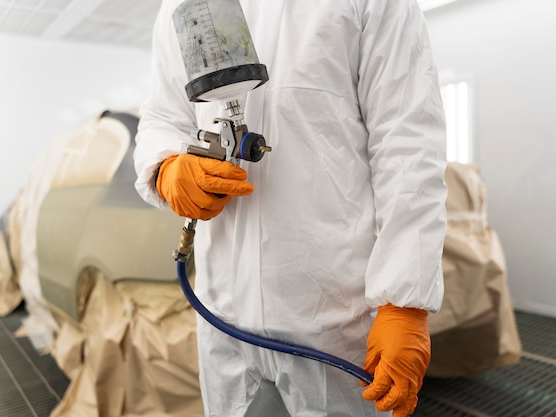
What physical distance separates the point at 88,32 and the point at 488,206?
6.78 ft

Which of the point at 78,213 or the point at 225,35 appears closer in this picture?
the point at 225,35

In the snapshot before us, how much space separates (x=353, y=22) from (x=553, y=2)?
2.05m

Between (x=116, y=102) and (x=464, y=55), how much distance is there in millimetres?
1786

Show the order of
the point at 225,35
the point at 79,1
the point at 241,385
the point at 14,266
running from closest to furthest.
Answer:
the point at 225,35
the point at 241,385
the point at 79,1
the point at 14,266

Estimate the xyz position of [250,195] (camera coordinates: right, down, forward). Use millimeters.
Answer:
(-44, -21, 848)

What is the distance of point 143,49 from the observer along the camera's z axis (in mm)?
1931

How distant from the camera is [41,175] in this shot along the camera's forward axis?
6.83ft

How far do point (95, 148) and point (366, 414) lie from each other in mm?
1403

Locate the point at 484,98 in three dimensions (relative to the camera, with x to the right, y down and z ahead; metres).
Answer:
(1.07, -0.57, 2.70)

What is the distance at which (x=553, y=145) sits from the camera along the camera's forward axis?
2436mm

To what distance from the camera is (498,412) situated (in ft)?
5.60

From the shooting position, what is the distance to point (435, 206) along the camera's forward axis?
2.56 ft

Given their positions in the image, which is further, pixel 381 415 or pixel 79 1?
pixel 79 1

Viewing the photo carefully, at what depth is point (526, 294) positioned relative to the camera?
261cm

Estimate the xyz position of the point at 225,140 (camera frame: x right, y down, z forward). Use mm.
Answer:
(-79, -103, 801)

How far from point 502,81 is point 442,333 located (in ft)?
4.68

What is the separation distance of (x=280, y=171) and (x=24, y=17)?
47.8 inches

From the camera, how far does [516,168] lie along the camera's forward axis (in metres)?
2.61

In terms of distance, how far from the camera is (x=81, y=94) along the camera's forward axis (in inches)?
80.7

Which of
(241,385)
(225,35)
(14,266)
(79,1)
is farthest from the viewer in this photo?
(14,266)

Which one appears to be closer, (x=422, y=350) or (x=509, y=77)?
(x=422, y=350)

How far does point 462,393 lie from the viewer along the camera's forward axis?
6.10ft
